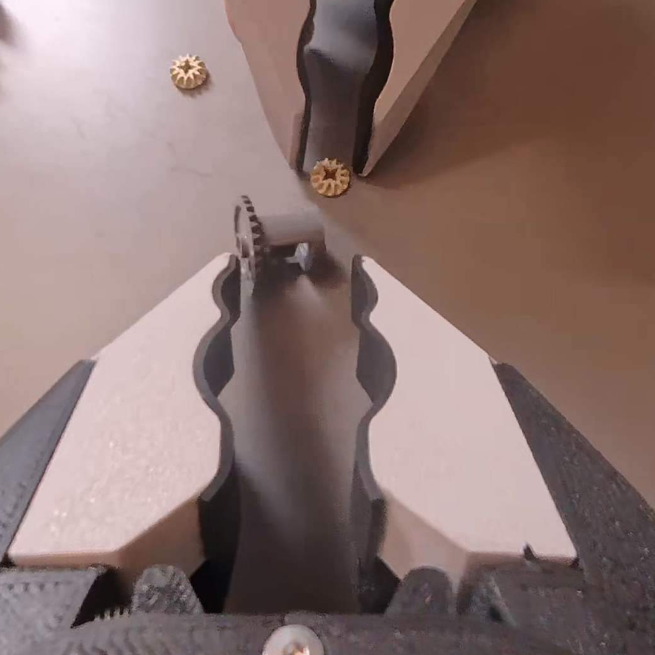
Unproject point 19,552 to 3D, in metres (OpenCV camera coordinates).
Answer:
(-0.038, 0.028, 0.062)

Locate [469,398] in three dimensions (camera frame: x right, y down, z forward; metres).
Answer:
(0.023, 0.012, 0.088)

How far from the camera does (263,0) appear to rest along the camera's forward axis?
12.2cm

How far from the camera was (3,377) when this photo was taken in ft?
0.488

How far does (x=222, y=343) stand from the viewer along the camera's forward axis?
104 millimetres

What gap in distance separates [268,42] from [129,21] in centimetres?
8.4

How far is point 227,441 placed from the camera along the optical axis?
0.079m

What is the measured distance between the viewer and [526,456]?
0.079 meters

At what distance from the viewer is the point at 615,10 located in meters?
0.189

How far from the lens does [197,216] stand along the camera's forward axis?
0.163 meters

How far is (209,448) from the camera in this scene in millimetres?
77

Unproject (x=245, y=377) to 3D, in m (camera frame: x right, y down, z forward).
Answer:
(-0.026, 0.015, 0.153)

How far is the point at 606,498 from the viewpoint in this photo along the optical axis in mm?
74
